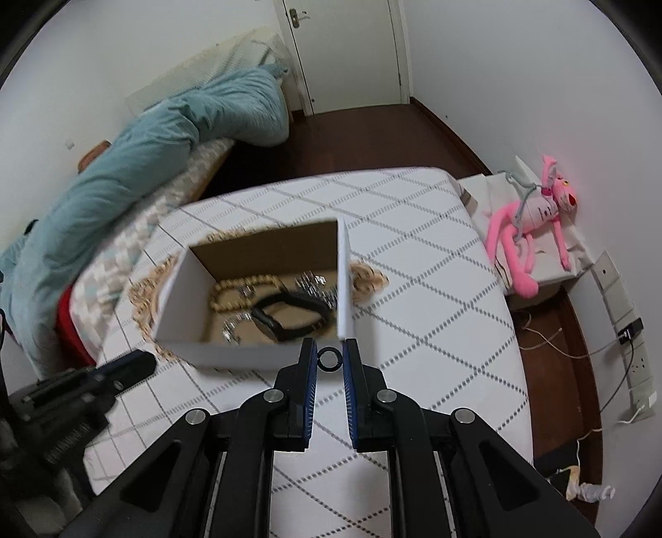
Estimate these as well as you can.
The vector from the spot at pixel x=528, y=220 to the teal duvet seen at x=186, y=137 has a length of 96.2 cm.
The vector from the pink plush panther seen at x=534, y=224 to the spot at pixel x=241, y=246 has a length of 71.9 cm.
The vector from the spot at pixel x=272, y=175 to the spot at pixel x=370, y=467 has a length of 142.0 cm.
